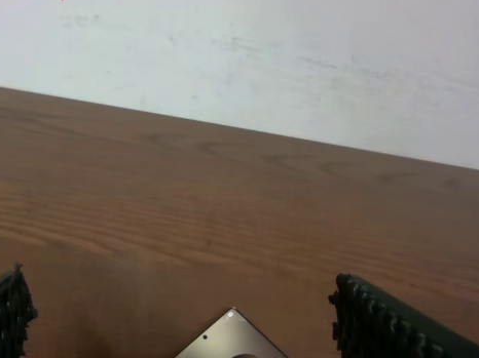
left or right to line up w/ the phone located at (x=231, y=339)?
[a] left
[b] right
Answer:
b
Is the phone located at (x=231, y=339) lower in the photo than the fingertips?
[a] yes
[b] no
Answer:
a
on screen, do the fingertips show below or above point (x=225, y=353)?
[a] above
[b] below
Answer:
a
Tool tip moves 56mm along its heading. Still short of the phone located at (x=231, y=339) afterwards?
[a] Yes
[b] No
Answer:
a
